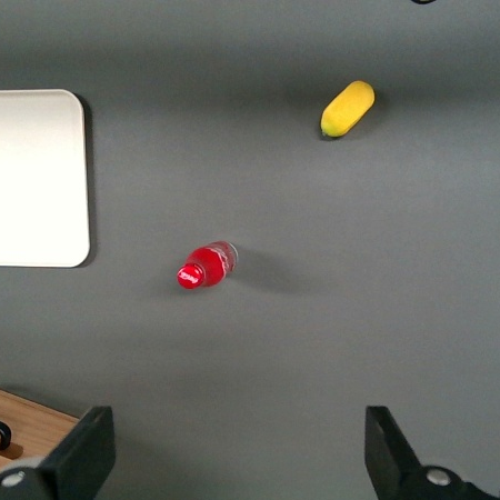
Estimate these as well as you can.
[request] Is the bottle higher or lower than the gripper's aim point in the wrist camera, and by what distance (centimeters)? Use signs: + is up.
[reply] 0.8
[request] left/right distance from the fingertips to the bottle
I need it in centimeters. Count left as positive.
[reply] 5.8
[request] How far must the end effector move forward until its tips are level with the bottle (centimeters)?
[reply] 35.3
